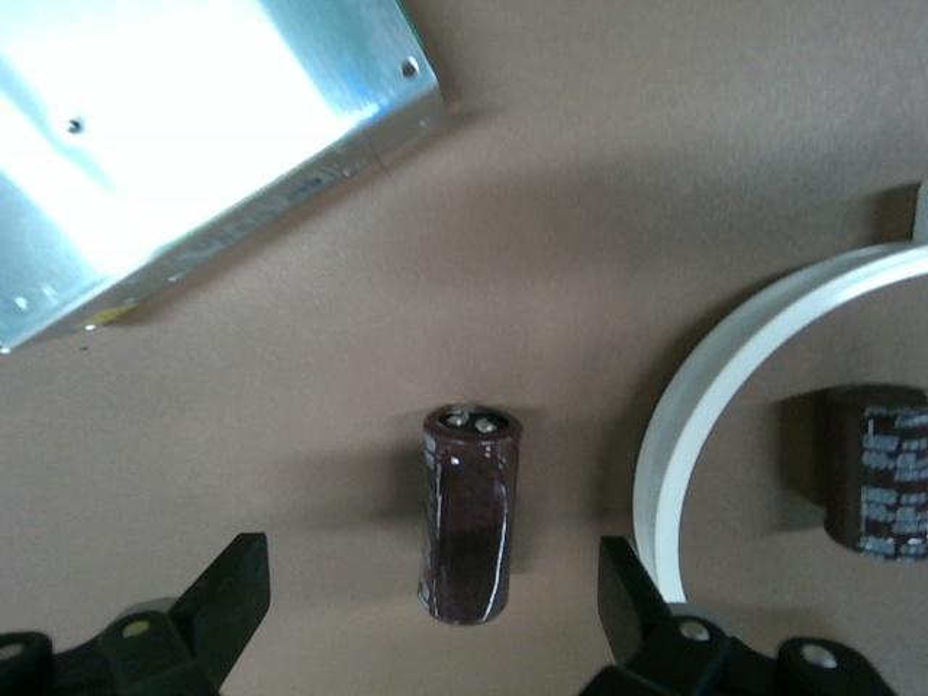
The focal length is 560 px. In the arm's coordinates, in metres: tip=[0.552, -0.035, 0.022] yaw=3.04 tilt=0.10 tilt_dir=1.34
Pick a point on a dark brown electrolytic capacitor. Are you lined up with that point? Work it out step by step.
Dark brown electrolytic capacitor: at (467, 516)
Where the gripper would land: (434, 560)
Error right in the picture ≈ 0.010 m
Error up in the picture ≈ 0.014 m
Picture right, in the arm's axes = (cos(yaw), sin(yaw)) = (cos(3.04), sin(3.04)) = (-0.995, 0.101)
Picture up, in the arm's axes = (-sin(yaw), cos(yaw)) = (-0.101, -0.995)
Move = error right * picture right + error up * picture up = 0.010 * (-0.995, 0.101) + 0.014 * (-0.101, -0.995) = (-0.011, -0.013) m
New position = tip + move = (0.552, -0.035) + (-0.011, -0.013) = (0.541, -0.048) m
Length of the move = sqrt((-0.011)^2 + (-0.013)^2) = 0.017 m
Lined up (within 0.02 m)? 0.017 < 0.02, so yes
